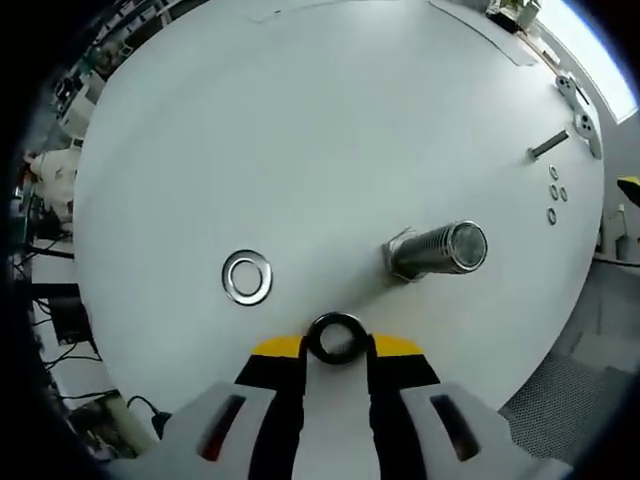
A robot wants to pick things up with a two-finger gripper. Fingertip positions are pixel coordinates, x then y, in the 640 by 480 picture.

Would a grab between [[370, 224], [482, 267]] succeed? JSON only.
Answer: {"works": true}

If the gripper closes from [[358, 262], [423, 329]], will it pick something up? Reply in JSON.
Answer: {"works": false, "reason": "misses"}

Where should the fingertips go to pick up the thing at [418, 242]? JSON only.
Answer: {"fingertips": [[415, 222], [446, 281]]}

